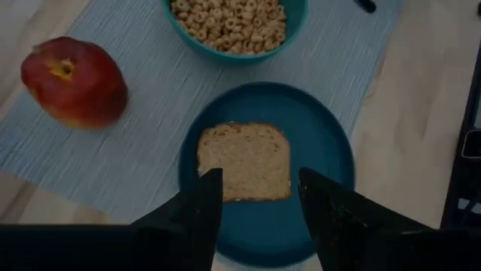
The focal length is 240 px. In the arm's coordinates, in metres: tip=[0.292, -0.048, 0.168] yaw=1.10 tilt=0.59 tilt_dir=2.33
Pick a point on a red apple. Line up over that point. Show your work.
Red apple: at (72, 79)
Where the gripper would land: (217, 186)
Offset right in the image ≈ -0.128 m
Offset up in the image ≈ 0.083 m
Image right, in the arm's axes = (cos(yaw), sin(yaw)) = (cos(1.10), sin(1.10)) = (0.454, 0.891)
Image up, in the arm's axes = (-sin(yaw), cos(yaw)) = (-0.891, 0.454)
Move = offset right × image right + offset up × image up = -0.128 × (0.454, 0.891) + 0.083 × (-0.891, 0.454) = (-0.132, -0.076) m
New position = tip + move = (0.292, -0.048) + (-0.132, -0.076) = (0.160, -0.124) m
Distance to move = √((-0.132)² + (-0.076)²) = 0.152 m
Lined up before moving (within 0.02 m)? 0.152 ≥ 0.02, so no
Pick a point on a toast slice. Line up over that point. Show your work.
Toast slice: at (244, 149)
Where the gripper would land: (217, 186)
Offset right in the image ≈ 0.029 m
Offset up in the image ≈ 0.042 m
Image right, in the arm's axes = (cos(yaw), sin(yaw)) = (cos(1.10), sin(1.10)) = (0.454, 0.891)
Image up, in the arm's axes = (-sin(yaw), cos(yaw)) = (-0.891, 0.454)
Move = offset right × image right + offset up × image up = 0.029 × (0.454, 0.891) + 0.042 × (-0.891, 0.454) = (-0.024, 0.045) m
New position = tip + move = (0.292, -0.048) + (-0.024, 0.045) = (0.268, -0.003) m
Distance to move = √((-0.024)² + 0.045²) = 0.051 m
Lined up before moving (within 0.02 m)? 0.051 ≥ 0.02, so no
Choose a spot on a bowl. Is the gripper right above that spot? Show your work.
Bowl: at (211, 55)
Where the gripper would land: (217, 186)
Offset right in the image ≈ -0.016 m
Offset up in the image ≈ 0.126 m
Image right, in the arm's axes = (cos(yaw), sin(yaw)) = (cos(1.10), sin(1.10)) = (0.454, 0.891)
Image up, in the arm's axes = (-sin(yaw), cos(yaw)) = (-0.891, 0.454)
Move = offset right × image right + offset up × image up = -0.016 × (0.454, 0.891) + 0.126 × (-0.891, 0.454) = (-0.120, 0.043) m
New position = tip + move = (0.292, -0.048) + (-0.120, 0.043) = (0.172, -0.005) m
Distance to move = √((-0.120)² + 0.043²) = 0.127 m
Lined up (within 0.02 m)? 0.127 ≥ 0.02, so no
